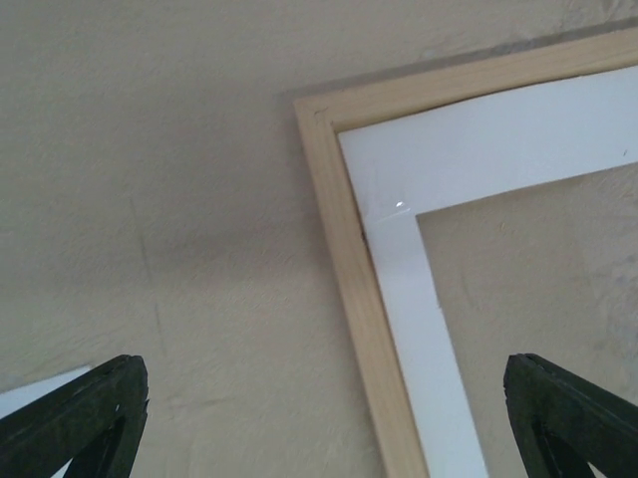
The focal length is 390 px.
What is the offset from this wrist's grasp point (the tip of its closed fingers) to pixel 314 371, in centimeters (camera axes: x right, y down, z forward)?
(-0.4, 2.7, 8.4)

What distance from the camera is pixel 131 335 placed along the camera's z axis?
18.1 cm

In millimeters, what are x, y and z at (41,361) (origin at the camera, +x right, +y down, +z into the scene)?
(-129, 56, 178)

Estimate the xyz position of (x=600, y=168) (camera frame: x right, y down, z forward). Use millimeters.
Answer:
(145, -37, 199)

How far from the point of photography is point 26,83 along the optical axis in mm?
203

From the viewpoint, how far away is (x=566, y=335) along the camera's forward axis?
0.605ft

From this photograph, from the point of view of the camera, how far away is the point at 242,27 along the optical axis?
8.29 inches

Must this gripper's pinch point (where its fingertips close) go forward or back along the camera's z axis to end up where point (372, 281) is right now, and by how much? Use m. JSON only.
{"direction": "forward", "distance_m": 0.084}

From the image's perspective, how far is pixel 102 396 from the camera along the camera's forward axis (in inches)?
3.05

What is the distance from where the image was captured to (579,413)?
0.222 feet

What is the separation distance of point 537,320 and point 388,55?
0.511 ft

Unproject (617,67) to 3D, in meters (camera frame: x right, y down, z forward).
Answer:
(0.163, -0.095, 0.211)

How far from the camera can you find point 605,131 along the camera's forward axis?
0.203 m

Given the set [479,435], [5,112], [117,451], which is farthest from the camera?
[5,112]

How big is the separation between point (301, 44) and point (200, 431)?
20.0 cm

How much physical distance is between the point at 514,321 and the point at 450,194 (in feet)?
0.224

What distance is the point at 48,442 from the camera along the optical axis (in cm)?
6.3

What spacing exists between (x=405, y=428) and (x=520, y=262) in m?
0.097

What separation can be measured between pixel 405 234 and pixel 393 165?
0.036 m

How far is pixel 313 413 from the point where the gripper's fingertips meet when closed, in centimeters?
9.3

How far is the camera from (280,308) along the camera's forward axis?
18.4 centimetres

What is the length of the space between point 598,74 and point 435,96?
9.3cm

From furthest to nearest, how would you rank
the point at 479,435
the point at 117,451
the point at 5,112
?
the point at 5,112 > the point at 479,435 > the point at 117,451

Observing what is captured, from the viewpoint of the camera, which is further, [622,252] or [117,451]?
[622,252]

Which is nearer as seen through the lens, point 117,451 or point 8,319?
point 117,451

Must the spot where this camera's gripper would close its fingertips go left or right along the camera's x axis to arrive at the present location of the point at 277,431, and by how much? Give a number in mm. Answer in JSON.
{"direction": "left", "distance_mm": 21}
